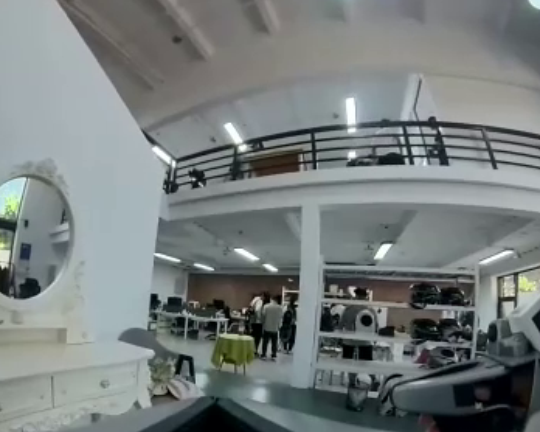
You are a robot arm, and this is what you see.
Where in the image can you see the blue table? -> I can't see the blue table here.
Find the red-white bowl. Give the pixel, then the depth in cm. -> There isn't a red-white bowl in this view.
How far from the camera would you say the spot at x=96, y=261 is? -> About 100.8 centimetres.
